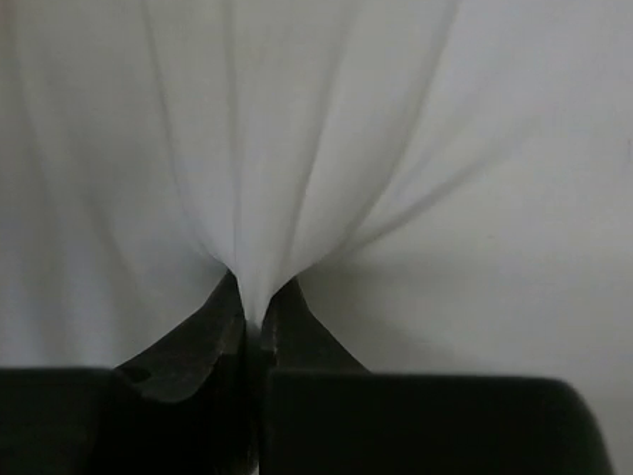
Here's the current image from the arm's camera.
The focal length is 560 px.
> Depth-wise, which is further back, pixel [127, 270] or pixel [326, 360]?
The more distant is pixel [127, 270].
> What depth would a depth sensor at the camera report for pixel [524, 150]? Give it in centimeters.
Roughly 14.2 cm from the viewpoint.
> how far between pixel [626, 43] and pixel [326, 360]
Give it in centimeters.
Roughly 11.6 cm in a straight line.
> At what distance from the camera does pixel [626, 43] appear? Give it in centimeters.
It's about 14.0 cm away.
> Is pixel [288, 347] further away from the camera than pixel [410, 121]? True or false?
False.
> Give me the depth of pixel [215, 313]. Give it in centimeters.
Depth: 10.2 cm.
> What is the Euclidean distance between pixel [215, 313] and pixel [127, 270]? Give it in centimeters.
Somewhere around 7.0 cm.
